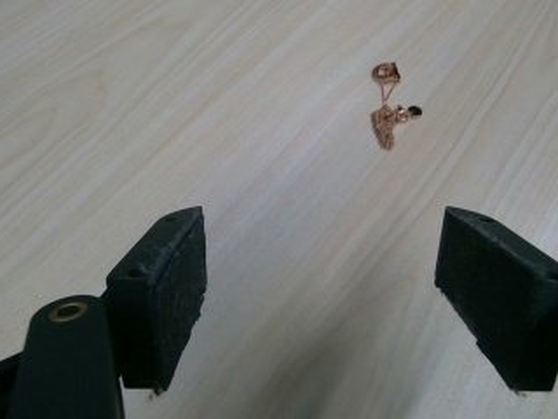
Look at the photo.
**Question:** Which has the lower depth value, the point at 306,96 or the point at 251,320?
**Answer:** the point at 251,320

**Question:** distance from camera to the point at 23,266?
**Answer:** 156 millimeters

**Question:** Which is at less depth: the point at 124,184 or the point at 171,283?
**Answer:** the point at 171,283

**Question:** Report the depth value at the point at 318,271.
**Answer:** 149 millimeters

